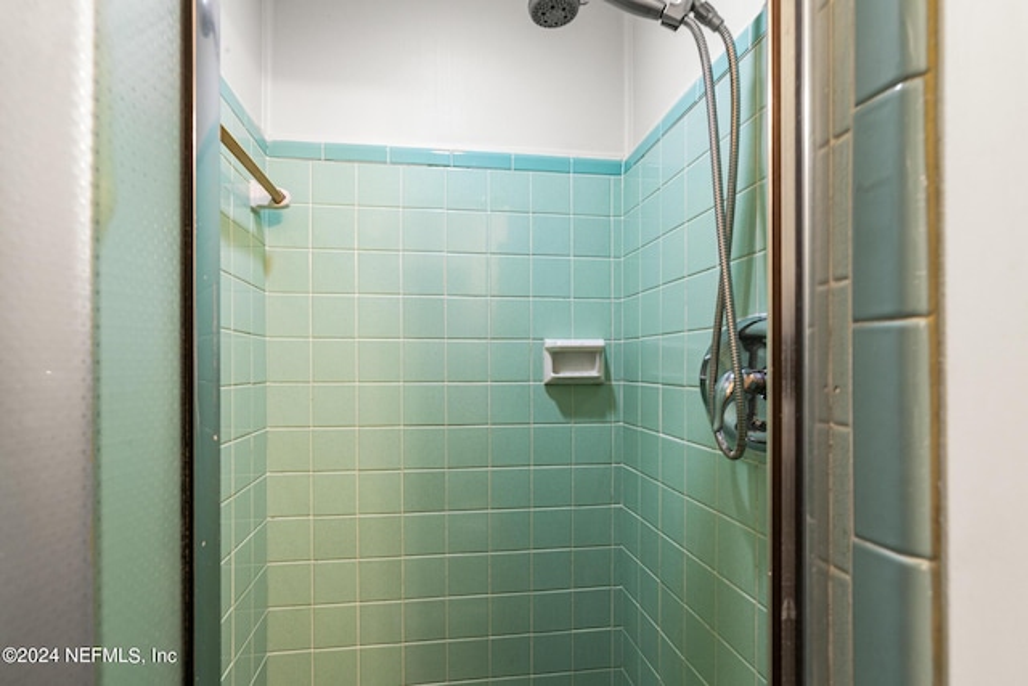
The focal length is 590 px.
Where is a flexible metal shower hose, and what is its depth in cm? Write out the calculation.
Location: (723, 243)
Edges: (720, 24), (730, 458)
Size in the image = √((730 − 720)² + (458 − 24)²) = 434 px
Actual size ≈ 75.4 cm
Distance = focal length × actual size ÷ size in the image = 590 × 75.4 ÷ 434 = 102.5 cm
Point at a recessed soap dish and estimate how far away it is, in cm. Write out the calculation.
Location: (574, 362)
Edges: (543, 362), (603, 360)
Size in the image = √((603 − 543)² + (362 − 360)²) = 60 px
Actual size ≈ 15.6 cm
Distance = focal length × actual size ÷ size in the image = 590 × 15.6 ÷ 60 = 153.4 cm
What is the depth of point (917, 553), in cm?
52.0
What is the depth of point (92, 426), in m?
0.534
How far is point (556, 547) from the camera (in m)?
1.550
